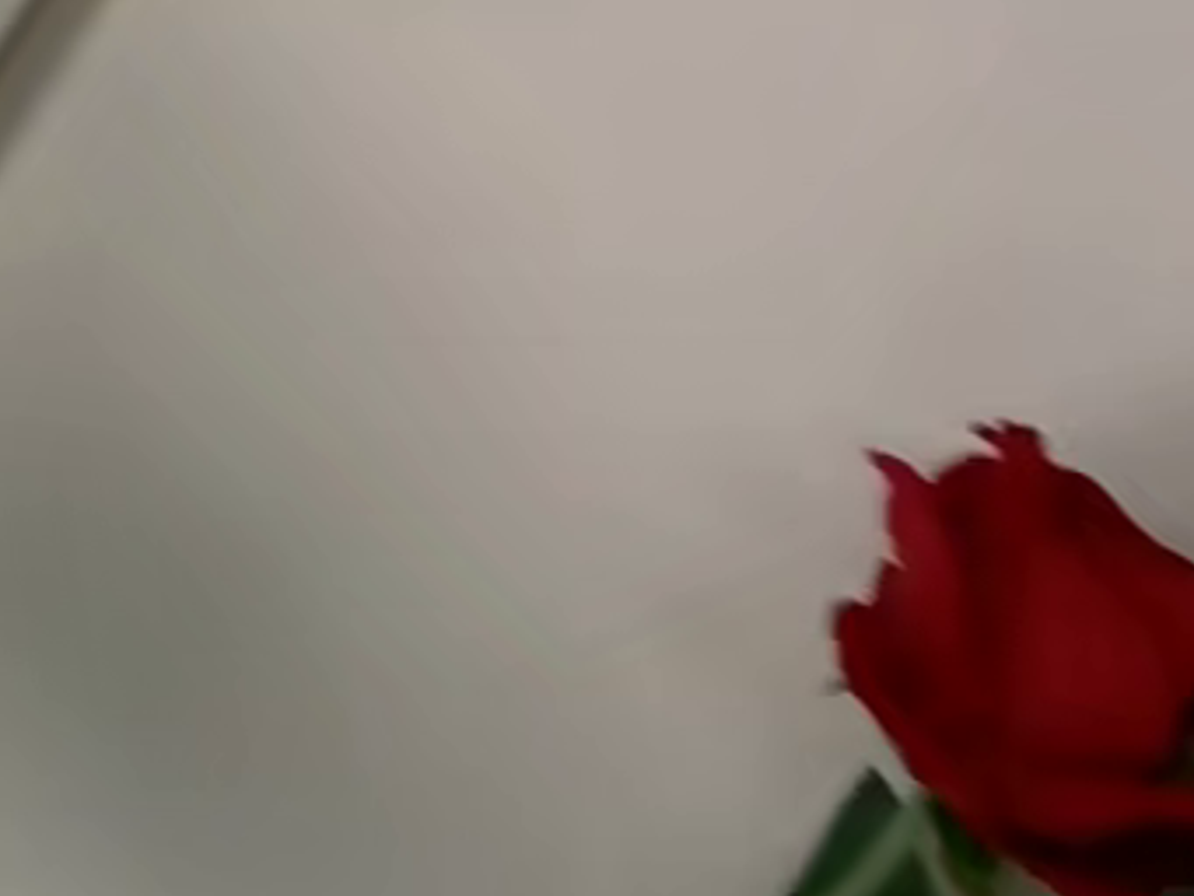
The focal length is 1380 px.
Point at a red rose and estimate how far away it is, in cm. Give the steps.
Location: (1017, 642)
Edges: (949, 805), (1142, 534)
Size in pixels = sqrt((1142 - 949)**2 + (805 - 534)**2) = 333 px
True size ~ 5.7 cm
Distance = focal length * true size / size in pixels = 1380 * 5.7 / 333 = 23.6 cm
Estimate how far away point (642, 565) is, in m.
0.35
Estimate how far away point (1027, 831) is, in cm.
23.4
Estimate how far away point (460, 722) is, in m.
0.36
